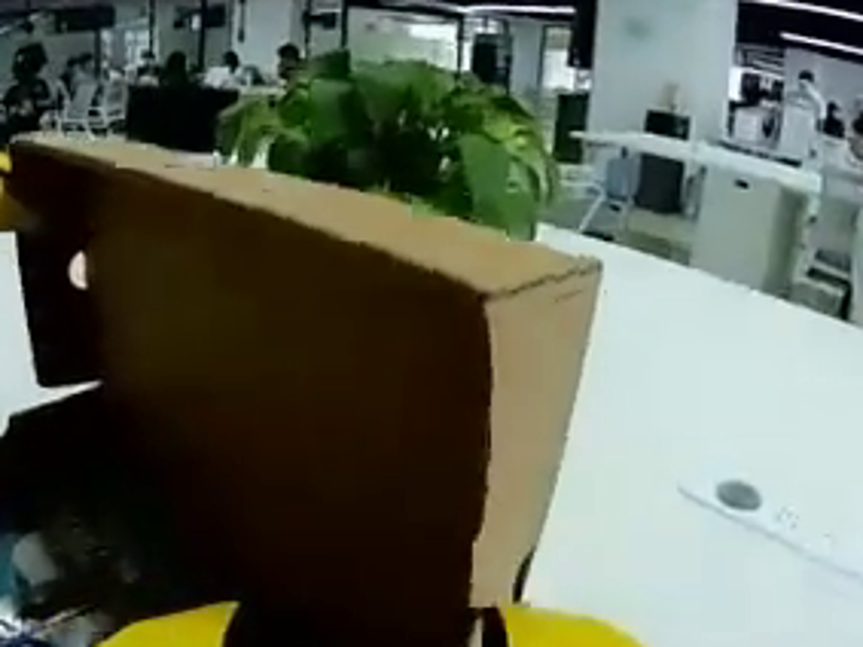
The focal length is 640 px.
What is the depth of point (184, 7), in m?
5.764
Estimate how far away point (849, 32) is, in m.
4.300
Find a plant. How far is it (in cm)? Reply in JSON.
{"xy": [443, 141], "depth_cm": 62.2}
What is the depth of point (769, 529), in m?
0.384
